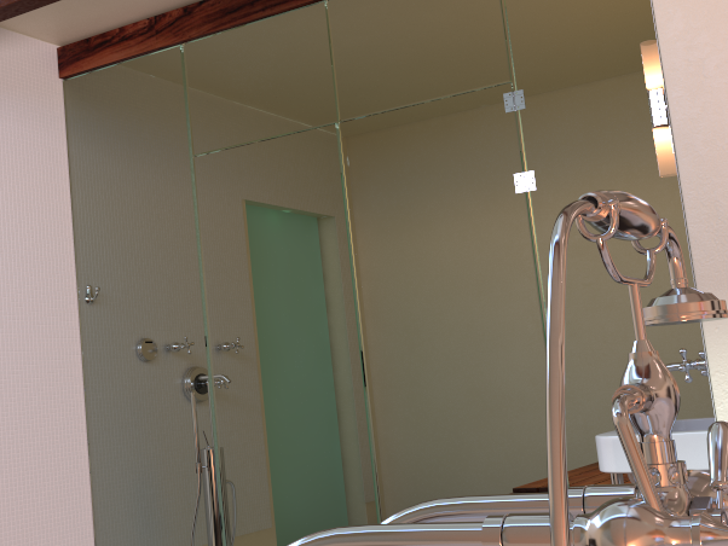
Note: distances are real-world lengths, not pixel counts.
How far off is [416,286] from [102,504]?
169 centimetres

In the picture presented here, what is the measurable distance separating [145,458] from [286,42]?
173cm

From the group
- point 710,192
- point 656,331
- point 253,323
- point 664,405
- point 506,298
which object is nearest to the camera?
point 664,405

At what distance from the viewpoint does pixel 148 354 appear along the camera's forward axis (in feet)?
14.1

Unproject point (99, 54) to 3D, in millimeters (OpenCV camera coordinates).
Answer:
(-1122, -927, 4534)

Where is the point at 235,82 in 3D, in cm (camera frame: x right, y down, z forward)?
(-50, -75, 419)

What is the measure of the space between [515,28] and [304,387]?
1.47 m

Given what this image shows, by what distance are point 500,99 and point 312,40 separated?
82 centimetres

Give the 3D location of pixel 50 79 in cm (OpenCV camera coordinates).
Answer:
(-135, -84, 460)

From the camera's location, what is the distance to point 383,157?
3821 millimetres

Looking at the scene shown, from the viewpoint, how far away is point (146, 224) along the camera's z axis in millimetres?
4348

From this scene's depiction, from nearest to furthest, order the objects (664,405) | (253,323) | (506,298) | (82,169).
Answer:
(664,405)
(506,298)
(253,323)
(82,169)

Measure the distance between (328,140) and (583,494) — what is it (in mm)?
3219

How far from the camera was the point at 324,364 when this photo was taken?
3883 millimetres

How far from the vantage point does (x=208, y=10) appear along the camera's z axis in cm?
426

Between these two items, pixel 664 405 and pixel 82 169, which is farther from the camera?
pixel 82 169

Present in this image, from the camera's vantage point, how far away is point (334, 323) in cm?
387

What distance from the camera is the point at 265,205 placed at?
160 inches

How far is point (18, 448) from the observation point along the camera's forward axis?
412cm

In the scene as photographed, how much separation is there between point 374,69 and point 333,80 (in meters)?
0.17

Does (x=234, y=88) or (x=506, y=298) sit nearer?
(x=506, y=298)

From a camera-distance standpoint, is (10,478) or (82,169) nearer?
(10,478)

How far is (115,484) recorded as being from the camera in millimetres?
4355
